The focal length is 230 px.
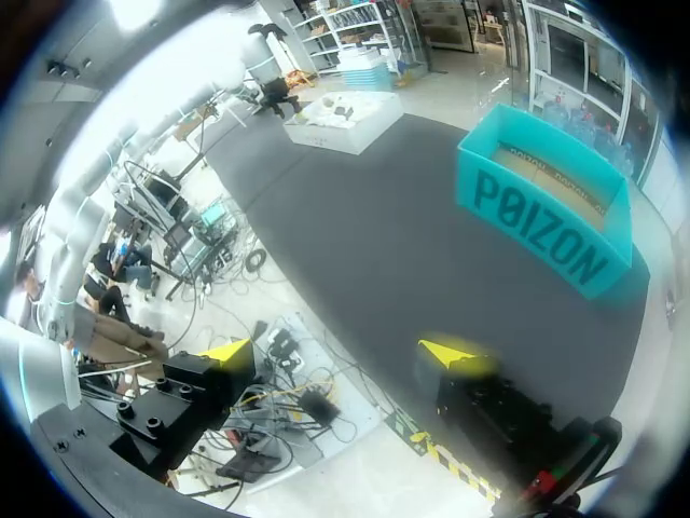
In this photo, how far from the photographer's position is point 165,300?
6.736 ft

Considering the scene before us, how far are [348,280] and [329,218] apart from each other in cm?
18.5

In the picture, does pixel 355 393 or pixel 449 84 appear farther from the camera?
pixel 449 84

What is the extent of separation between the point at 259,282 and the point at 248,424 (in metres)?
1.03

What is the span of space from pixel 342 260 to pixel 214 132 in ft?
7.03

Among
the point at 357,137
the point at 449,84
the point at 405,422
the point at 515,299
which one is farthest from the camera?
the point at 449,84

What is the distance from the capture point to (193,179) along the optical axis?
3.52m

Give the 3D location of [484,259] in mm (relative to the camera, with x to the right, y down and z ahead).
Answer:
(292, -4, 384)

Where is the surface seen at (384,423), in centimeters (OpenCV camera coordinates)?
(22.8, 79.1, 88.9)

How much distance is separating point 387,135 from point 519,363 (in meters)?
0.73

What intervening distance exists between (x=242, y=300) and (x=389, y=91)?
2946 millimetres

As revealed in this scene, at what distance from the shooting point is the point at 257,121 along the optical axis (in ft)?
4.15

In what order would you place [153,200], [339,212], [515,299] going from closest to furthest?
[515,299]
[339,212]
[153,200]

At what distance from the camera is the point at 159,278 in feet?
7.69

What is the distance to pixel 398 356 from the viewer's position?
369 mm

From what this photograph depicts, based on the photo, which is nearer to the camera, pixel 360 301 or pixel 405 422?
pixel 360 301

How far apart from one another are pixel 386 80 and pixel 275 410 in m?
3.38

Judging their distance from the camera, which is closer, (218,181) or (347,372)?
(347,372)

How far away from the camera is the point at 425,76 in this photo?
246.2 centimetres

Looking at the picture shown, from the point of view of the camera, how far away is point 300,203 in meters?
0.65

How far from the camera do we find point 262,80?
1.763ft

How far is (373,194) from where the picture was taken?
56.2 cm

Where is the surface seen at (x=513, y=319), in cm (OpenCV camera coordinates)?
(32.0, 10.6, 31.1)
